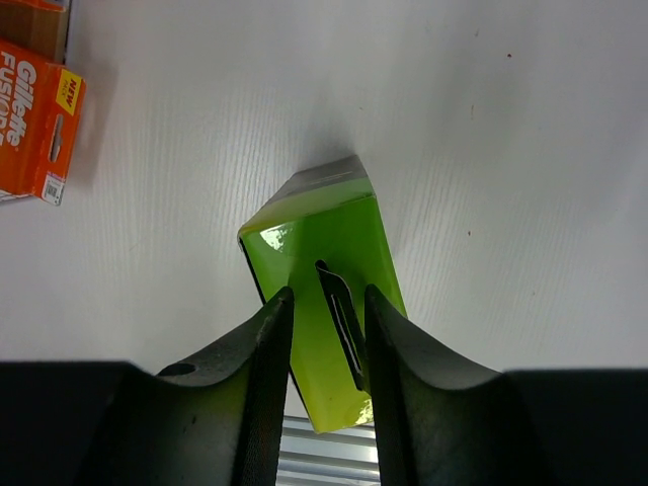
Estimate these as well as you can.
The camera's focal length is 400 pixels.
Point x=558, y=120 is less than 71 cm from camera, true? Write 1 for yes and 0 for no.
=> 1
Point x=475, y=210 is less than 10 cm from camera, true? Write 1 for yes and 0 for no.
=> 0
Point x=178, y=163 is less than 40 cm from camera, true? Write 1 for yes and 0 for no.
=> 1
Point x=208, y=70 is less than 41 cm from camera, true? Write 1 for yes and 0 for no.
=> 1
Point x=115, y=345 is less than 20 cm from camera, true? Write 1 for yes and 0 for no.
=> 0
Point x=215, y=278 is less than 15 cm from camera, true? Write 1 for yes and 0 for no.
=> 0
